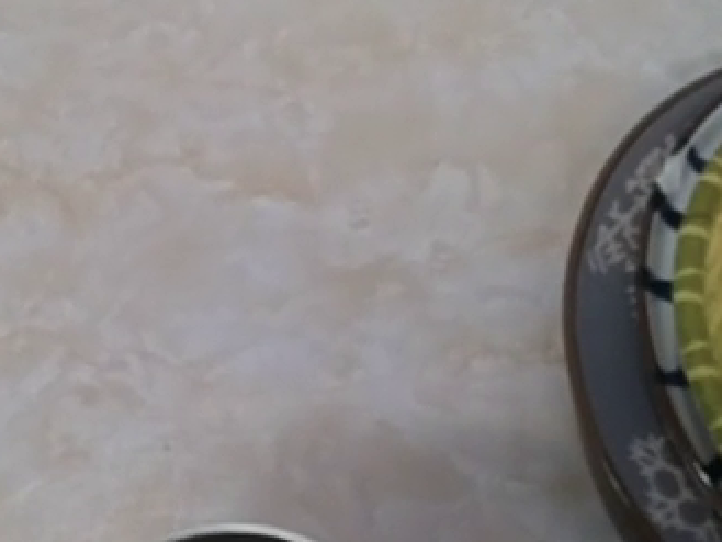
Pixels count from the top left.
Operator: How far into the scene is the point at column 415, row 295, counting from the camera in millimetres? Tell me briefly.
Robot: The depth is 343mm.
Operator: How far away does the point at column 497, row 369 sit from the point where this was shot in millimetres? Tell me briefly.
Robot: Estimated at 330mm.
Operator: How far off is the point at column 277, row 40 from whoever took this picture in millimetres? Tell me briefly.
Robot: 397mm or so.
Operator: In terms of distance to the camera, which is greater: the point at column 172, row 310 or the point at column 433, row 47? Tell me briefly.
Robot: The farther one is the point at column 433, row 47.
